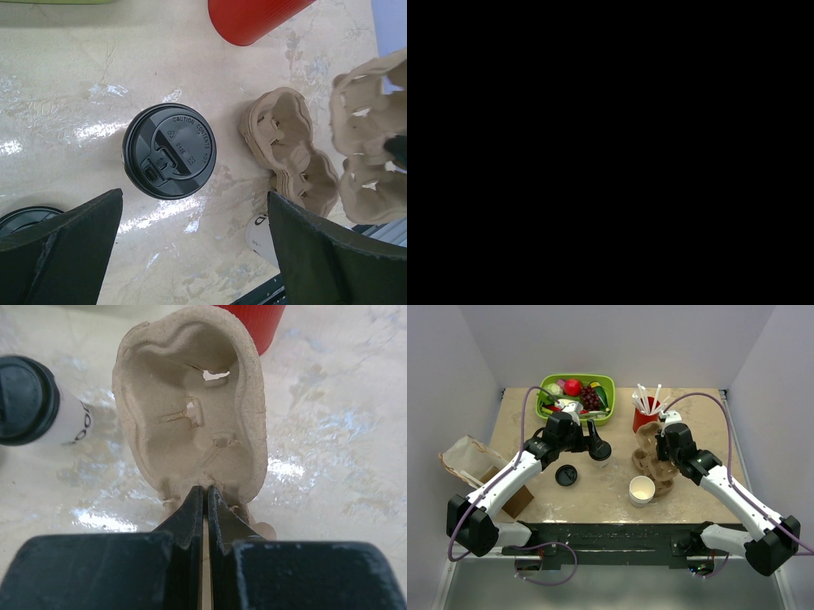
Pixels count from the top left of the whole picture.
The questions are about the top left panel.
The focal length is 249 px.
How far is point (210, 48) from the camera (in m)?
0.375
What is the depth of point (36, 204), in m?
0.271
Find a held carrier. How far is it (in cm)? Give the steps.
Position in the image: (372, 152)
Opposite edges: (332, 136), (394, 136)
Span in pixels = 394 - 332 = 62 px
Real span ≈ 6.3 cm
Distance from the camera = focal length × real span / span in pixels = 249 × 6.3 / 62 = 25.3 cm
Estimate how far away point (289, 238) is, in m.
0.108
